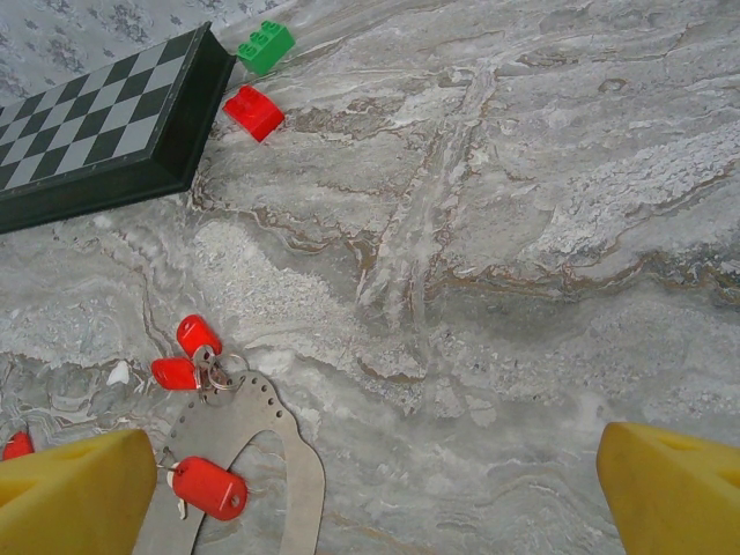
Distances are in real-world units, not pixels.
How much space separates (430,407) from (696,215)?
0.16 m

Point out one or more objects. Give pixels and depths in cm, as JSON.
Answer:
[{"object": "keys", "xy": [199, 333], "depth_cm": 29.4}]

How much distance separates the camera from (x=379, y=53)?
1.235 feet

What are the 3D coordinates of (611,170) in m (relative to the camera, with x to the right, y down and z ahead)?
(0.129, -0.058, 0.242)

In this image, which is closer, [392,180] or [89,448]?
[89,448]

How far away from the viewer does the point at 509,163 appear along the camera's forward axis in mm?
271

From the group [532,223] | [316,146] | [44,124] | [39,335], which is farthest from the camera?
[44,124]

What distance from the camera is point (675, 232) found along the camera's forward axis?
0.21m

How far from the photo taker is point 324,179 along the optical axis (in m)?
0.33

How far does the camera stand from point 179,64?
1.401ft

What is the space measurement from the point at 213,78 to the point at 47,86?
1.241ft

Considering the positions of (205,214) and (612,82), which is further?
(205,214)

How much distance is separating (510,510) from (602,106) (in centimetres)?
22.6

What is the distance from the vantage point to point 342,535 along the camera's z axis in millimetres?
209

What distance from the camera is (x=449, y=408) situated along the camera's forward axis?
8.57 inches

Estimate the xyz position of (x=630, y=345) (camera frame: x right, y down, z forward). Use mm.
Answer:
(115, 30, 199)

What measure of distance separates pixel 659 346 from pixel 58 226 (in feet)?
1.73

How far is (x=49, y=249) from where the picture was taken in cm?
44.4
